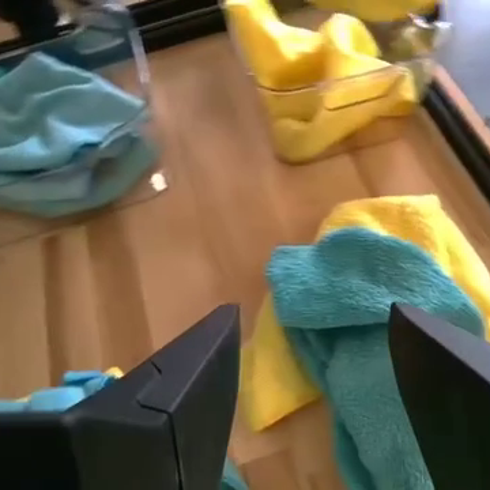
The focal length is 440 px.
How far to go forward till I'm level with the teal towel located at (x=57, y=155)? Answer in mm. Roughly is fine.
Around 284 millimeters to go.
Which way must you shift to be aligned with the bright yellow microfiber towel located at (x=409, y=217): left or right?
Right, I think.
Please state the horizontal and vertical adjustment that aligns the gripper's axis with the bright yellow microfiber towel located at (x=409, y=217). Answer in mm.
Move the gripper 98 millimeters right and 53 millimeters down.
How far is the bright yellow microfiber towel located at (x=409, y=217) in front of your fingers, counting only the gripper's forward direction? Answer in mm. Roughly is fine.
Roughly 263 millimeters ahead of the tips.
